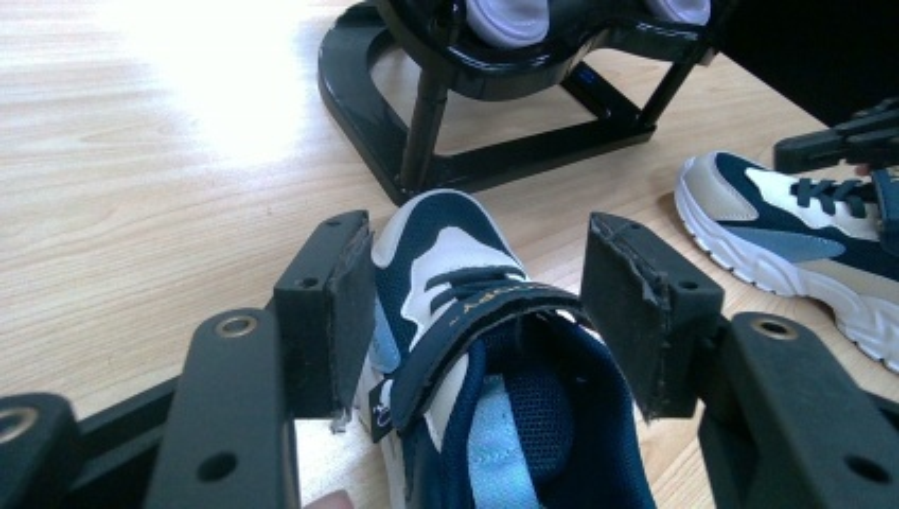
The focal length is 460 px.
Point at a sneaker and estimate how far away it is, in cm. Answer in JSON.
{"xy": [785, 227], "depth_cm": 30.6}
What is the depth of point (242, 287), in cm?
23.2
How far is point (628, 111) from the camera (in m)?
0.412
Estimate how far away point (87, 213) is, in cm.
23.6
